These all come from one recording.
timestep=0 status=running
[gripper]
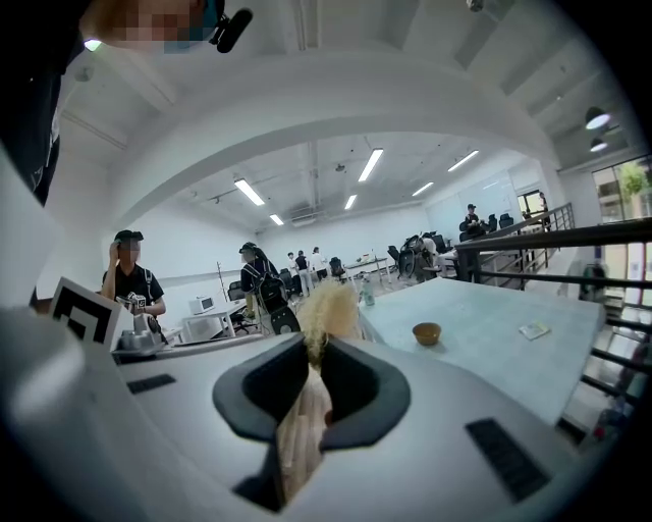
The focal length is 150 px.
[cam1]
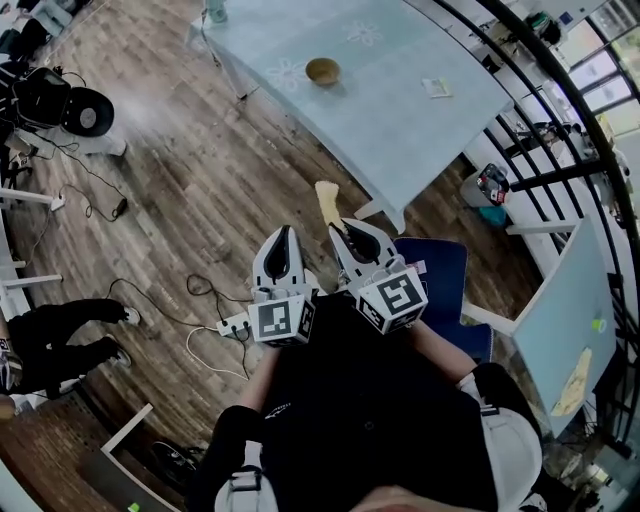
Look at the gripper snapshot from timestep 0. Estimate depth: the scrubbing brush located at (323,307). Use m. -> 0.11 metres
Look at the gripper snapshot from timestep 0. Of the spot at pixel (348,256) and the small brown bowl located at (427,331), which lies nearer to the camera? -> The small brown bowl located at (427,331)
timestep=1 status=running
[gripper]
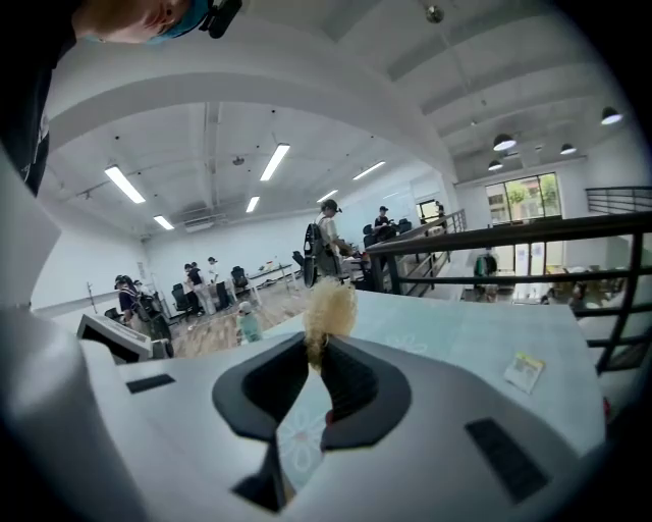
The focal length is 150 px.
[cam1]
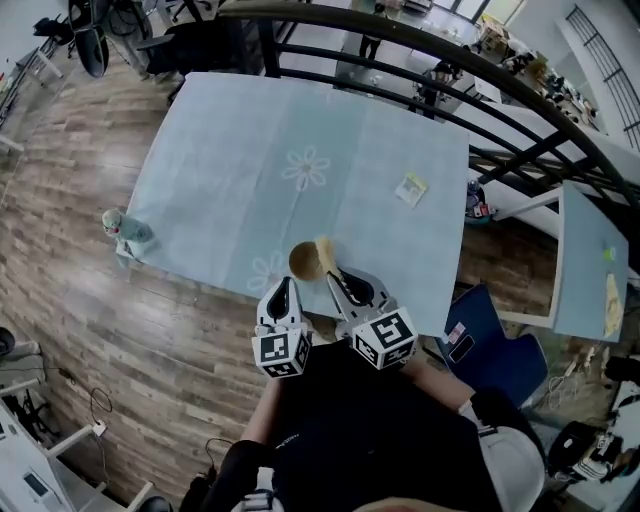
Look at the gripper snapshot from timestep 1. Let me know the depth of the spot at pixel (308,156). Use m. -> 3.65 metres
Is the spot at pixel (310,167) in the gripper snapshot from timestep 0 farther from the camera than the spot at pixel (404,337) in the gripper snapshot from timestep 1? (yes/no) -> Yes
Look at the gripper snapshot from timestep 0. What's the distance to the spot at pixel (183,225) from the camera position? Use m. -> 2.49 metres
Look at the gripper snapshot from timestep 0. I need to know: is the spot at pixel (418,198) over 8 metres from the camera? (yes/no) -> No
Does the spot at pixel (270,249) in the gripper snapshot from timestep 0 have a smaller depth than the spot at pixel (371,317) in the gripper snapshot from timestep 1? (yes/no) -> No
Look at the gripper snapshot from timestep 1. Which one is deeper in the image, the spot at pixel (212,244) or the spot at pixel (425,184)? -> The spot at pixel (212,244)
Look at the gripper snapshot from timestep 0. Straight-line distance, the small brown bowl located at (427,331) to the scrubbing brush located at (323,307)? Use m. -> 0.61 metres
